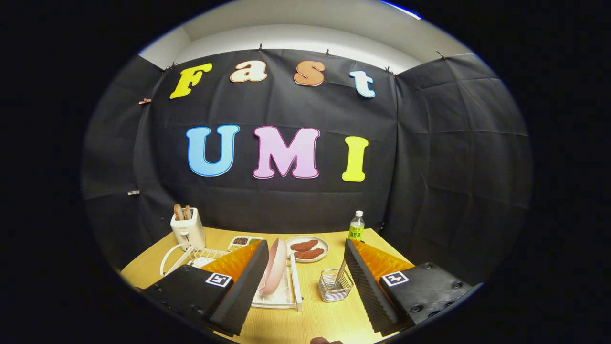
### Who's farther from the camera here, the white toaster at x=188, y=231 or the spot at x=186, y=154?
Probably the spot at x=186, y=154.

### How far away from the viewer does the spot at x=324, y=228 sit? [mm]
Close to 916 mm.

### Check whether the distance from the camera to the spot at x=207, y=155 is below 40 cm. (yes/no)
No

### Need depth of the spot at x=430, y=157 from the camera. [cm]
75.5 cm, roughly.

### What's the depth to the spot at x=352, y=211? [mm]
Maybe 954 mm.

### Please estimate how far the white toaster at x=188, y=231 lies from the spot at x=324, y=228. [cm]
75.0 cm or so.

